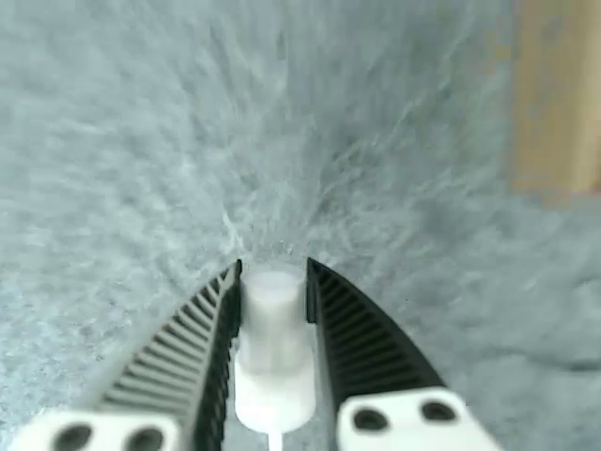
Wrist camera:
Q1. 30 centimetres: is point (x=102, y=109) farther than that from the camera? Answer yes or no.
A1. no

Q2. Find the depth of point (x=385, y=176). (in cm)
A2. 19 centimetres

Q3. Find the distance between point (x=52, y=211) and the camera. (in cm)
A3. 21 centimetres

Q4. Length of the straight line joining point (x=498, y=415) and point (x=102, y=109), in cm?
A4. 24 centimetres

